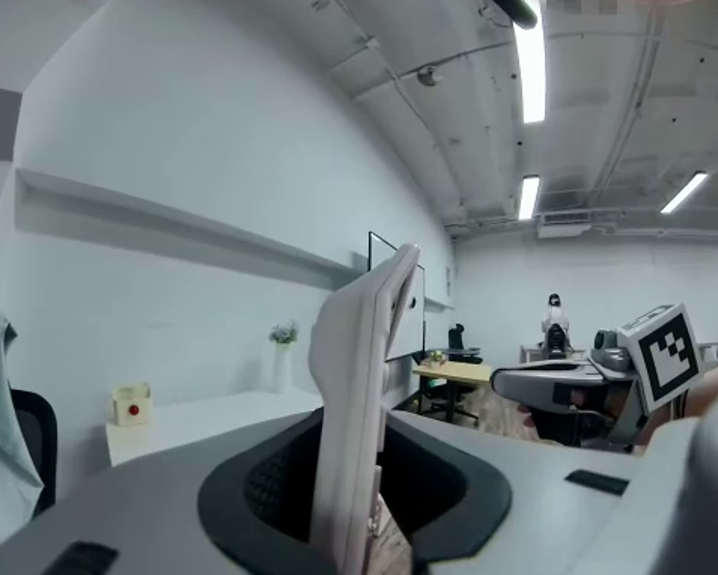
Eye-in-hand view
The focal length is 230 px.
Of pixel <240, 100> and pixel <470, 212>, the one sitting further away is pixel <470, 212>.
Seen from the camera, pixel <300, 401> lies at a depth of 0.94 meters.
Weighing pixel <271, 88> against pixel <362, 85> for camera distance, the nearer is pixel <271, 88>.
